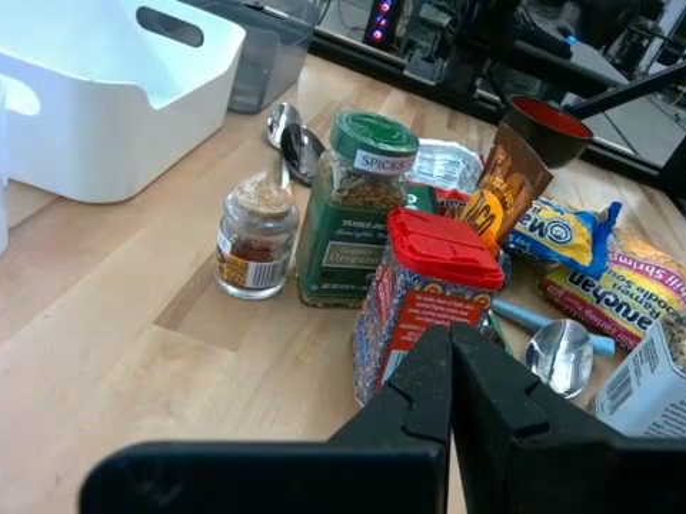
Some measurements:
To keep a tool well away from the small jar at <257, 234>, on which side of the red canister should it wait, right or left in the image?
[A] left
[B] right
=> B
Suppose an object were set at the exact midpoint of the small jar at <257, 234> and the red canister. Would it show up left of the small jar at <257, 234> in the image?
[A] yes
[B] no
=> B
